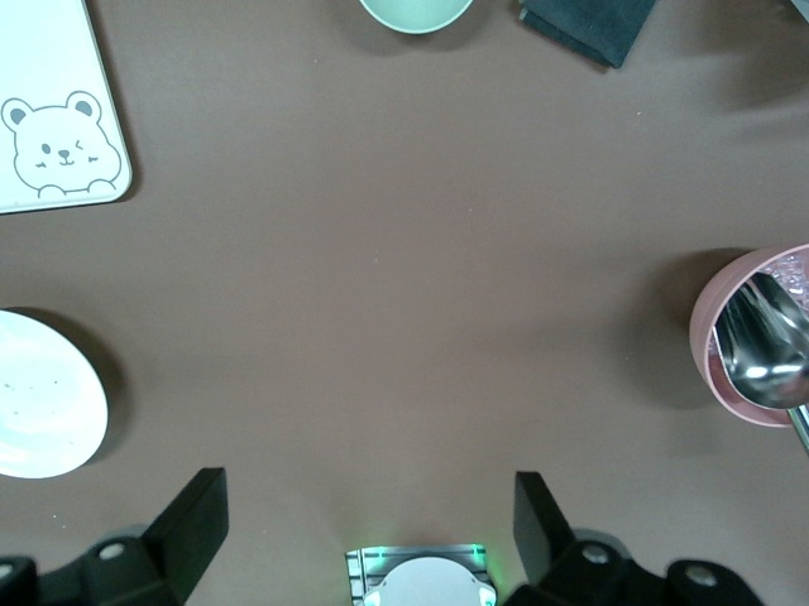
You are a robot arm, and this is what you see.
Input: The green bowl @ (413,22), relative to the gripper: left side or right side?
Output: Right.
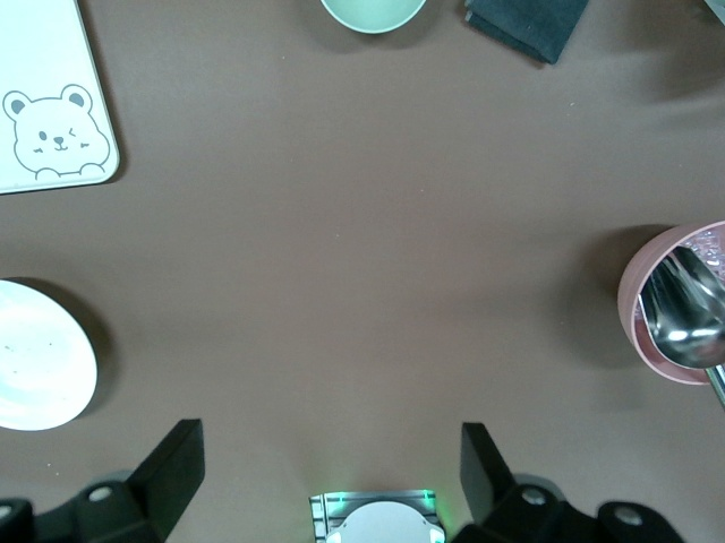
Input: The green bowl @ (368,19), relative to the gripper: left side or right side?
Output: Right.
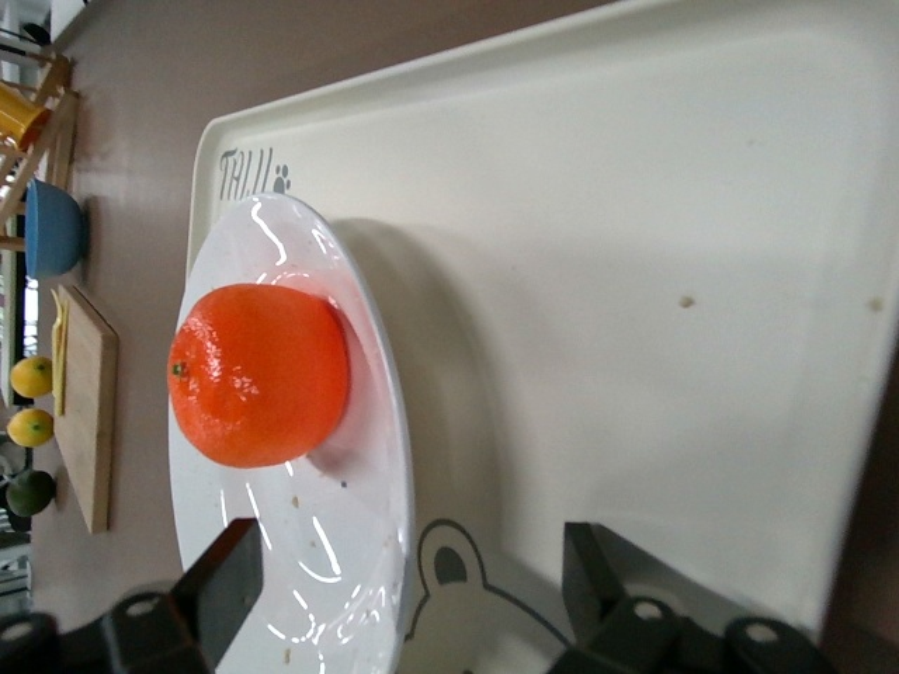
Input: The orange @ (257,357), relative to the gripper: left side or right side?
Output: Left.
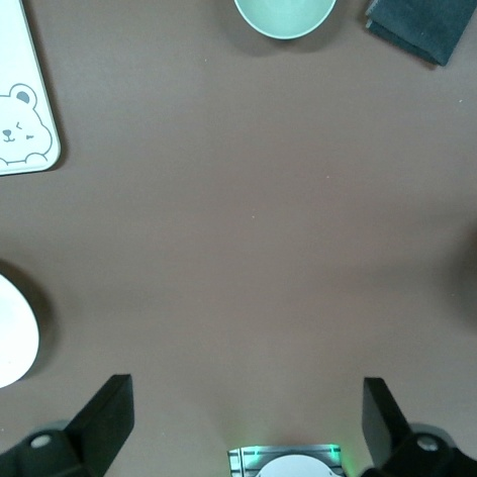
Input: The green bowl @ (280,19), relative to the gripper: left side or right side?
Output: Right.
